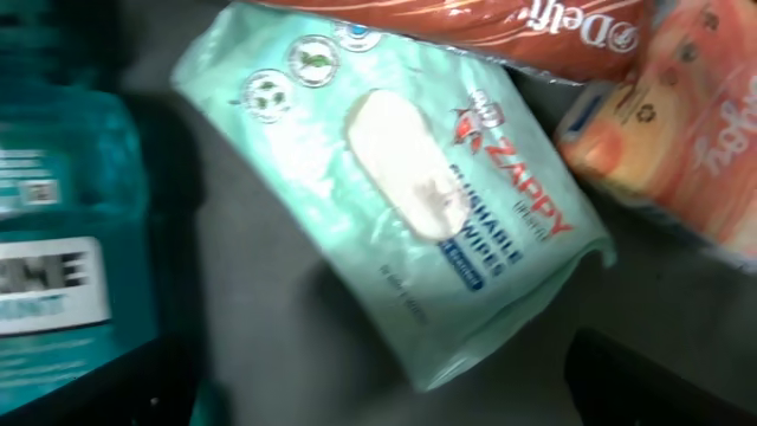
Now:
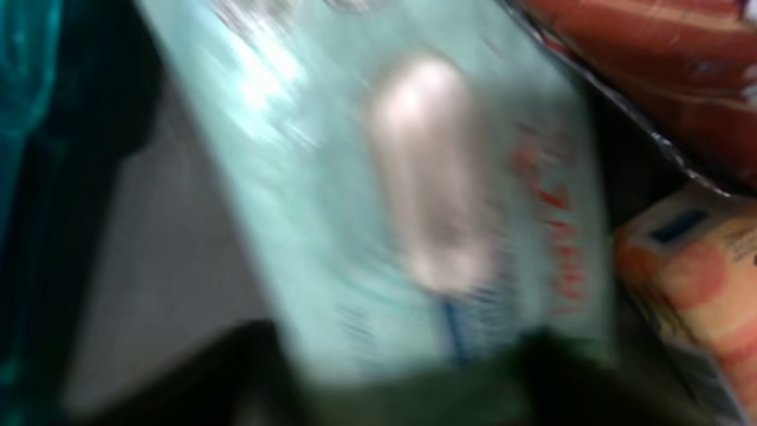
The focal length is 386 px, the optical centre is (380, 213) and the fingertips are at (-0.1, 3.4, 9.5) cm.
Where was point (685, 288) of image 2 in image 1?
[600, 158]
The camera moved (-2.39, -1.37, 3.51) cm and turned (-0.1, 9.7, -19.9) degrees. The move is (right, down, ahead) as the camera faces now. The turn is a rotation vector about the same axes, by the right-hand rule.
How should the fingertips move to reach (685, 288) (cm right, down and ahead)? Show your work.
Same point in image 1: (600, 158)
Lens distortion: small
Without the rotation = (600, 158) rotated by (0.1, -9.7, 19.9) degrees = (526, 223)
Disparity in x = 526 − 685 = -159 px
Pixels from centre = 526 − 380 = 146 px
Depth = (focal length × move right − pixels from centre × move ahead) ÷ disparity = (386 × (-2.39) − 146 × 3.51) ÷ (-159) = (-922.54 − 512.46) ÷ (-159) = -1435 ÷ (-159) = 9.0 cm
Right of the camera = (x − centre x) × depth ÷ focal length = (685 − 380) × 9.0 ÷ 386 = 7.1 cm
Down from the camera = (y − centre y) × depth ÷ focal length = (288 − 213) × 9.0 ÷ 386 = 1.7 cm
From the fingertips = (right, down, depth) − fingertips = (7.1, 1.7, 9.0) − (-0.1, 3.4, 9.5) = (7.2, -1.7, -0.5) cm
Would closing now pinch that exact spot? no
